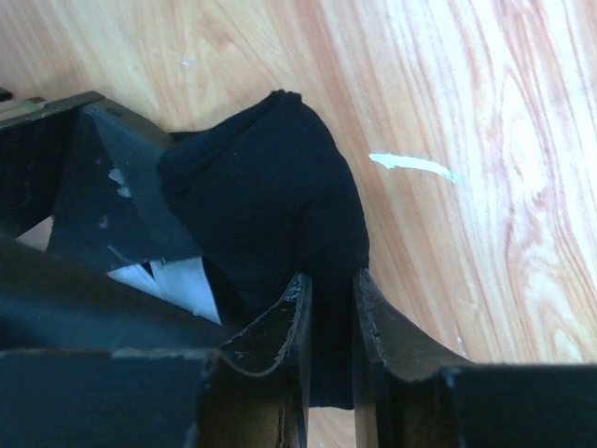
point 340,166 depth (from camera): 5.5 inches
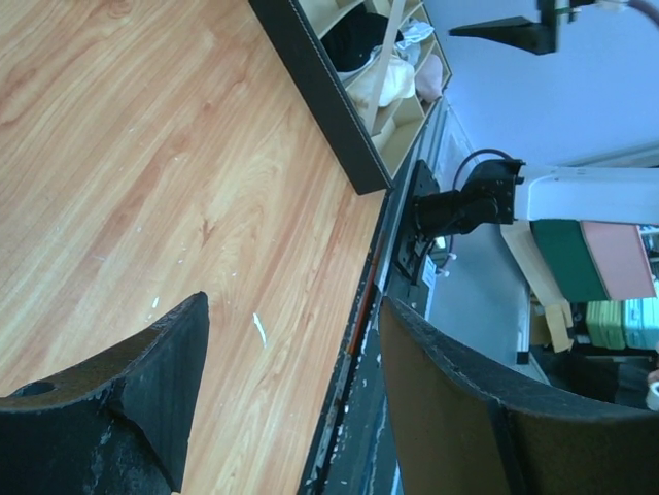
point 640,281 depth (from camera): 36.3 inches
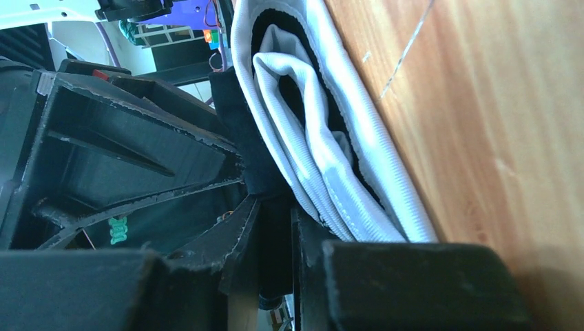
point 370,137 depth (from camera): 2.6 inches
